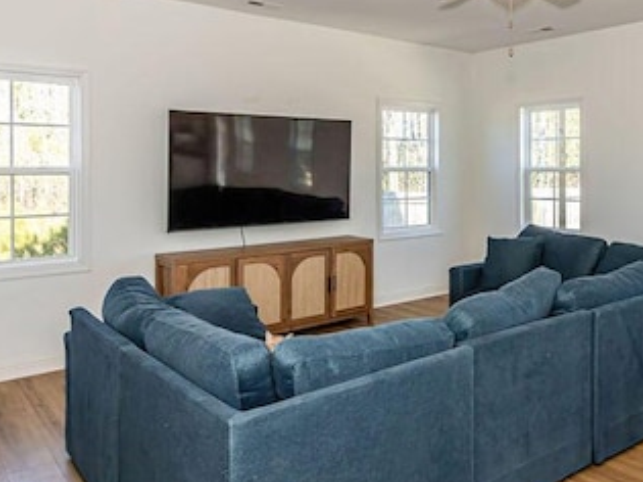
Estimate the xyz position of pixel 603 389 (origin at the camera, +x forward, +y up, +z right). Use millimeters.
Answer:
(2949, -705, 1335)

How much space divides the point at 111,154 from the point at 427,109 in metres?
3.22

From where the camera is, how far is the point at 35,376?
494 cm

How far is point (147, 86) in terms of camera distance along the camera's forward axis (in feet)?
17.2

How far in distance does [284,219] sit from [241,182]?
52 centimetres

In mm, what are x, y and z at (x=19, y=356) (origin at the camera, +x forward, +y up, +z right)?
(4950, -757, -1974)

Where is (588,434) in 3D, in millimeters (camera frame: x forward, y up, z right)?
(2922, -901, 1247)

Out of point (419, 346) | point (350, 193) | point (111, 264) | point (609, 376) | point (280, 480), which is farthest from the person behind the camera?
point (350, 193)

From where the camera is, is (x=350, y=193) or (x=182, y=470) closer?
(x=182, y=470)

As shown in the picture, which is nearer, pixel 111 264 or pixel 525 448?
pixel 525 448

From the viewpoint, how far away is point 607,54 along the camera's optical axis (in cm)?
560

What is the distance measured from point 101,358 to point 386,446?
1270 mm

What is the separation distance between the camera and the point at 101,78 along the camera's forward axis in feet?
16.6

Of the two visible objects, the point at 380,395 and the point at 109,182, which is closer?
the point at 380,395

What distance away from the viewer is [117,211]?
5227mm

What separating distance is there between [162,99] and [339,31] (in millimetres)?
1820

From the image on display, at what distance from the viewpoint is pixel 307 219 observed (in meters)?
5.98

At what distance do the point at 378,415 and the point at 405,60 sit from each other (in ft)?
16.8

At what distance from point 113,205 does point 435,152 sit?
3.30 m

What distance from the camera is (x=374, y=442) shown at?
2.12 meters

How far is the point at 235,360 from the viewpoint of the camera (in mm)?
2089

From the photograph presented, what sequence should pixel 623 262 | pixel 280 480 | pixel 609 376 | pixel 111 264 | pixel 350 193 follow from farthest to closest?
pixel 350 193
pixel 111 264
pixel 623 262
pixel 609 376
pixel 280 480

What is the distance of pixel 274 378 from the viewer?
2130mm
